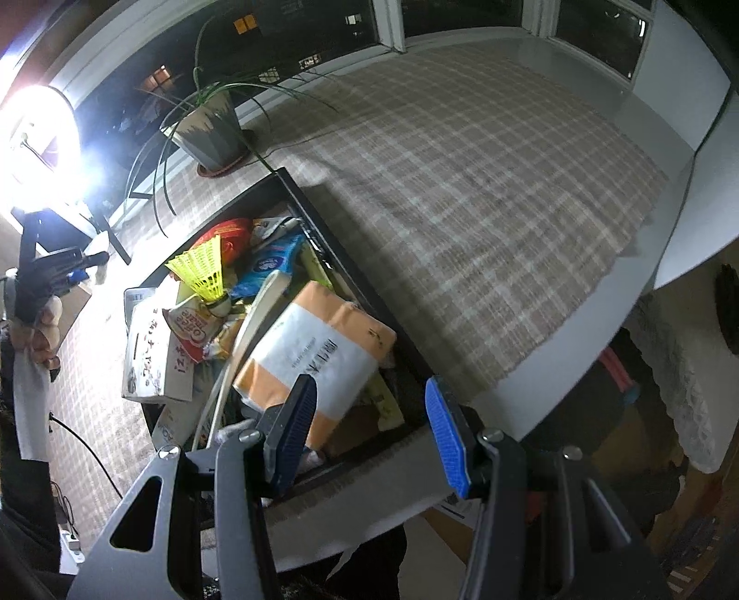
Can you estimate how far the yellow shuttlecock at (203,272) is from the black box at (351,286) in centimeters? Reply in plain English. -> I get 14.7cm.
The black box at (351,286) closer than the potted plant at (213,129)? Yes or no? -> yes
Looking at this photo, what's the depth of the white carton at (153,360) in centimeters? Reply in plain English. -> Looks like 21.5cm.
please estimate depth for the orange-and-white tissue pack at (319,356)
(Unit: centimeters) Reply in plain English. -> Somewhere near 19.8cm.
